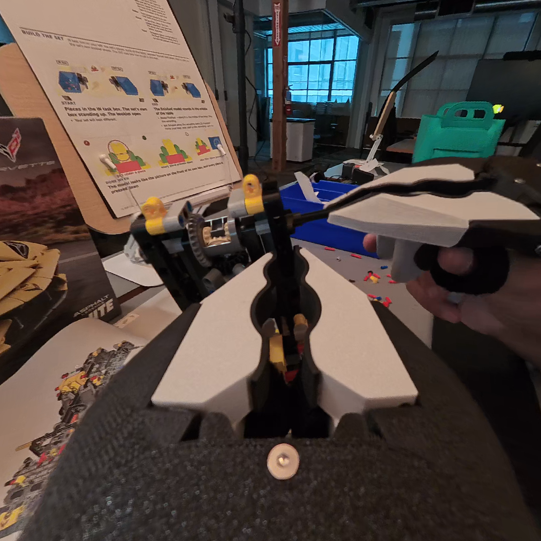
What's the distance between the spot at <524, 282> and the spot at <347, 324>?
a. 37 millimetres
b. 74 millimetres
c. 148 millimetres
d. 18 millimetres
c.
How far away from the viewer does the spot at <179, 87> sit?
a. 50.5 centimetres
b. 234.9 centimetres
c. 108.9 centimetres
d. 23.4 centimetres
a.
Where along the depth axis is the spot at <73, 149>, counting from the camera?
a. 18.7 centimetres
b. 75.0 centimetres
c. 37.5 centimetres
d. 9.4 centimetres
c.
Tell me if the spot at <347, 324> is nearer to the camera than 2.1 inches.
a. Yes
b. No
b.
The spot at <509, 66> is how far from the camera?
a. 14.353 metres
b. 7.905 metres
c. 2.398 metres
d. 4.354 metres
d.
